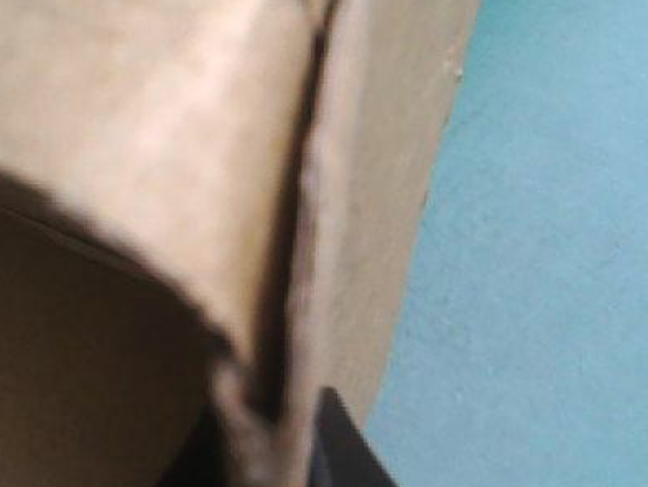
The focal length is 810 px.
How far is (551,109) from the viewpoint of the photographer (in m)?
0.348

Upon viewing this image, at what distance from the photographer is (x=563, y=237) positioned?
32.5 cm

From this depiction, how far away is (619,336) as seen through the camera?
1.025 ft

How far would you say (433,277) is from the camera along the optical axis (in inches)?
12.25

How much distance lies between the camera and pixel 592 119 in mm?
348

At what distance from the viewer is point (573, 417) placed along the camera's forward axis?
298 mm

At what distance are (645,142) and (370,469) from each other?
290mm

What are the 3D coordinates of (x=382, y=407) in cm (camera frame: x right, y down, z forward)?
(2.0, 5.8, 29.0)

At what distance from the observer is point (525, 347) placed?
306mm

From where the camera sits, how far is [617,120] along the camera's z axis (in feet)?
1.146

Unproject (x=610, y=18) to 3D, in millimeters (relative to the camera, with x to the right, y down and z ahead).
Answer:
(126, -99, 370)

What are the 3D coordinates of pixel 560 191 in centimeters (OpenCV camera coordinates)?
(9.4, -2.1, 33.3)

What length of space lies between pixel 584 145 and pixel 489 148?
40 mm

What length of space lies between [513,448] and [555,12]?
19.3 cm

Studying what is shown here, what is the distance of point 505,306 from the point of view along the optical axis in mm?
311

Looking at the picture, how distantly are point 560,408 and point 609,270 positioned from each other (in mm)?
59
